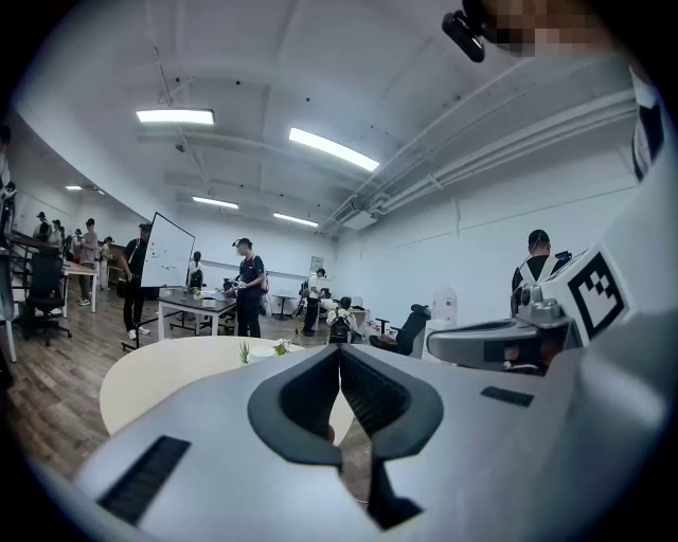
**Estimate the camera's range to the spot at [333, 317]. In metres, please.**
Its depth is about 2.334 metres.

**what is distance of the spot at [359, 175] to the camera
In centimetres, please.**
It's about 275.2 centimetres away.

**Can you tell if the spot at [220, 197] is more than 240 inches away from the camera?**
No.

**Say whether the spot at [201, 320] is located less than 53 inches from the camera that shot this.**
No.

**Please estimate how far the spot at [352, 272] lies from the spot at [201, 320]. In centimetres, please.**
Looks like 364.2 centimetres.

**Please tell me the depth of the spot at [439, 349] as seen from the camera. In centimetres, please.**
Approximately 11.0 centimetres.

